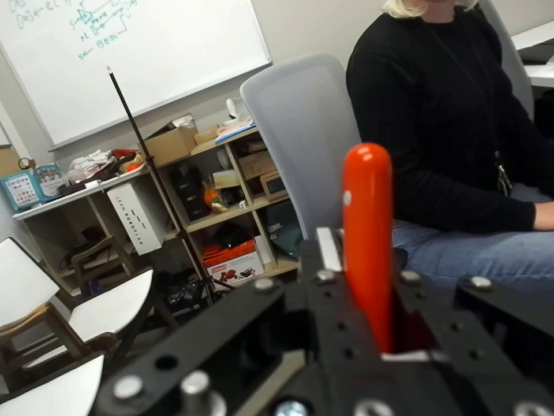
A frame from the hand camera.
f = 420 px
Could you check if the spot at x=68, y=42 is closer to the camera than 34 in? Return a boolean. False
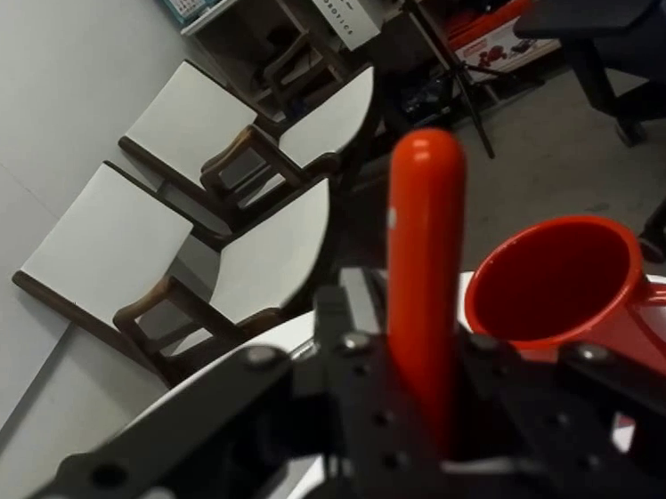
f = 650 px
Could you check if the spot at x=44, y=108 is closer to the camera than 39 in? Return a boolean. False
